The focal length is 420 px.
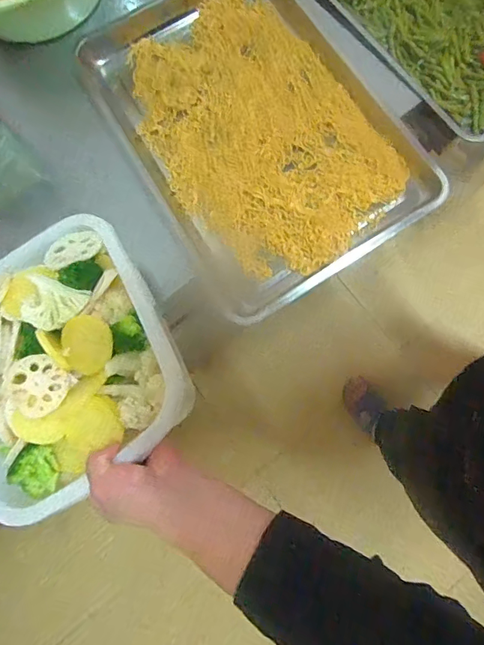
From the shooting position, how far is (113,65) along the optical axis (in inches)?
28.67

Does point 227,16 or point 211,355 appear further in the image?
point 211,355

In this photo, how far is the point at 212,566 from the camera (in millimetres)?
437

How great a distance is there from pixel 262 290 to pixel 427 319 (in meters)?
0.924

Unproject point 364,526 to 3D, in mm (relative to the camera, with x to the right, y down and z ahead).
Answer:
(356, 567, 1253)

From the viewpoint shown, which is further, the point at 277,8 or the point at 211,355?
the point at 211,355

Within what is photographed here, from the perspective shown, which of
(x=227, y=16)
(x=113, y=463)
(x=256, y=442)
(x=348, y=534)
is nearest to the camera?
(x=113, y=463)

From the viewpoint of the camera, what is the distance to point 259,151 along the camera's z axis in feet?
2.166

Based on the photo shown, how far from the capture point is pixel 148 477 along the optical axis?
18.50 inches

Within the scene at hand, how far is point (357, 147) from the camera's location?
2.065 feet

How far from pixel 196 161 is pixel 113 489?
1.562ft

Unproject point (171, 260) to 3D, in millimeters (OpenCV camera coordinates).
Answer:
(-108, -103, 691)

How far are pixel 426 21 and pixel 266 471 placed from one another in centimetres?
122.6

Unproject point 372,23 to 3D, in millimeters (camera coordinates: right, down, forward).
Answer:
(240, -558, 684)

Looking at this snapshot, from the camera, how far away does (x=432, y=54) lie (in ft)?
2.108

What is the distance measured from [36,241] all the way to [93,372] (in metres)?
0.198

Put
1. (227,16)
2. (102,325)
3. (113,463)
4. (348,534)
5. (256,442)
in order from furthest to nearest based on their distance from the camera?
(256,442) → (348,534) → (227,16) → (102,325) → (113,463)

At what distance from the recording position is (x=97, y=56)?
28.38 inches

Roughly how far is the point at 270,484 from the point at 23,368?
3.164ft

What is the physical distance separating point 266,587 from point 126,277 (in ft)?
1.150

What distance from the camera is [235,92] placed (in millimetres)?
683

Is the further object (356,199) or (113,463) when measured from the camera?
(356,199)

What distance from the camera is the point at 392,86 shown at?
63.5 centimetres
